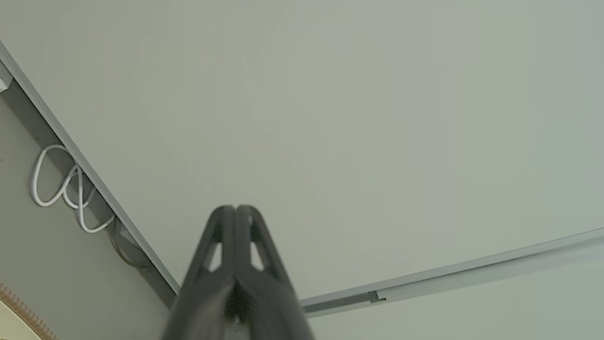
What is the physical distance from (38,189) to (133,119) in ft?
0.709

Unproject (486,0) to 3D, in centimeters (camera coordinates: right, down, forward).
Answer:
(25.3, -23.5, 60.1)

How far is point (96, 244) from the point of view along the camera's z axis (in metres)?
0.759

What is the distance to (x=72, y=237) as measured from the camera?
2.281ft

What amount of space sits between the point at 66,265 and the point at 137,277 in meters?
0.214

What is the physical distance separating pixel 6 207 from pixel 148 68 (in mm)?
318

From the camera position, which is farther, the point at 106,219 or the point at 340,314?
the point at 340,314

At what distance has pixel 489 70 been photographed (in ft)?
2.149

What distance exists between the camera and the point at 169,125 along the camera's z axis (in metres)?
0.665

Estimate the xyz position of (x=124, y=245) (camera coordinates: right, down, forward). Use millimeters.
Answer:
(-392, 167, 838)

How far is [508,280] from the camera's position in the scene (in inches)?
35.21

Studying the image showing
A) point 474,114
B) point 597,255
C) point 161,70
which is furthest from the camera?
point 597,255

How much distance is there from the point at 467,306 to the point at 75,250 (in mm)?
839

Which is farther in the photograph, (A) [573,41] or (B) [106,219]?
(B) [106,219]

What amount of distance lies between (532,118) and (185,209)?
2.036 feet

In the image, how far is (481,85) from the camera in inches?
26.27

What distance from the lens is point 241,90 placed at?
643 millimetres

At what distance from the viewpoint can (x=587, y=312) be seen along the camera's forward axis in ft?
3.116

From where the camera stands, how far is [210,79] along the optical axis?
629 mm

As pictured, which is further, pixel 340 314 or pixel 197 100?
pixel 340 314

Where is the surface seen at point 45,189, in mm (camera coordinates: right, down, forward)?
(-464, 35, 669)

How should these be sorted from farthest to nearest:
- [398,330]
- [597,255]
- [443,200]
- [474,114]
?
[398,330] → [597,255] → [443,200] → [474,114]

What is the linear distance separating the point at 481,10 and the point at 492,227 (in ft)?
1.359
